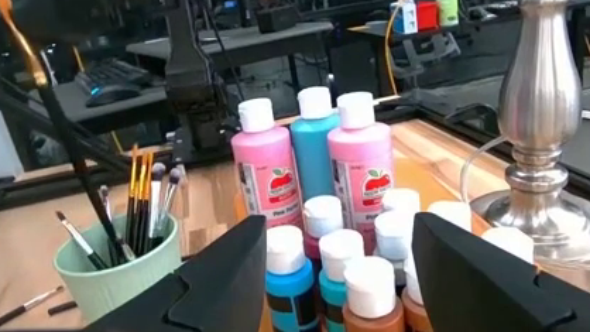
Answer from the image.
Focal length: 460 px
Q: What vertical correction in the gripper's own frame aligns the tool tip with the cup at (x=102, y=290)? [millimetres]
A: 121mm down.
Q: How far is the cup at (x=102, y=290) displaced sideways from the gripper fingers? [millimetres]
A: 134mm left.
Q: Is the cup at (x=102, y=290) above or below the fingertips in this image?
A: Below.
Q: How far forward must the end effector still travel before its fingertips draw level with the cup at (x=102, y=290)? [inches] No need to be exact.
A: 5in.
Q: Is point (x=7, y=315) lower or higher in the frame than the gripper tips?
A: Lower.
